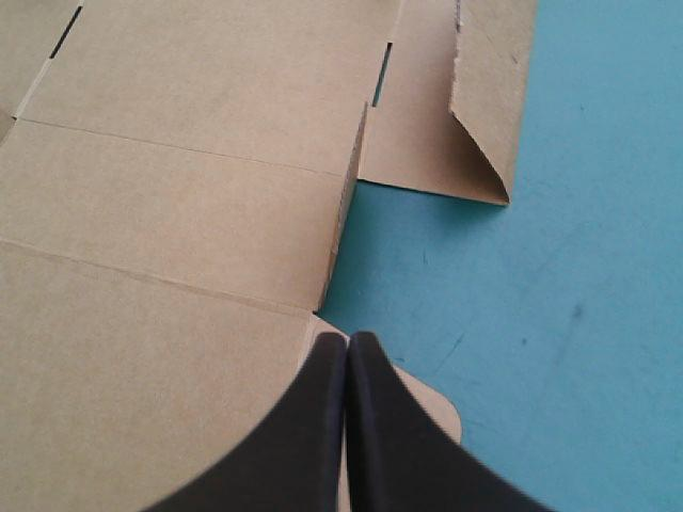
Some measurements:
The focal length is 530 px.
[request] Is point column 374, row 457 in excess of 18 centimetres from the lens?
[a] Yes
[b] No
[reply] b
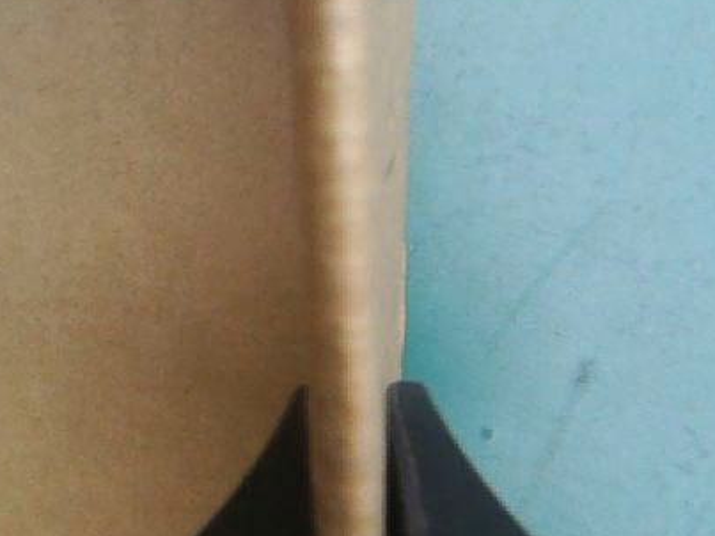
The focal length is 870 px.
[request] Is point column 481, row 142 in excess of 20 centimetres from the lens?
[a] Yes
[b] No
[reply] a
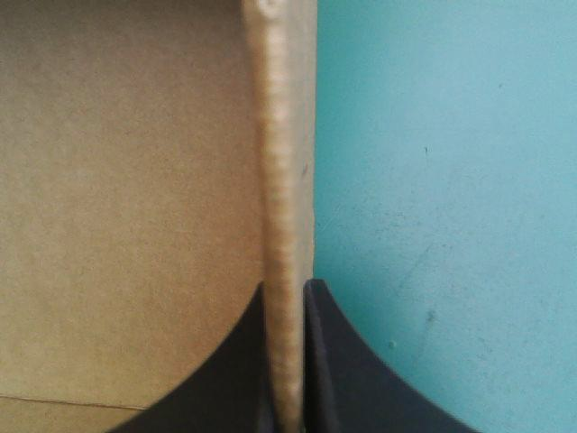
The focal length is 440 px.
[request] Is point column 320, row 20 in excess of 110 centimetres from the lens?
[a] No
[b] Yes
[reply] a
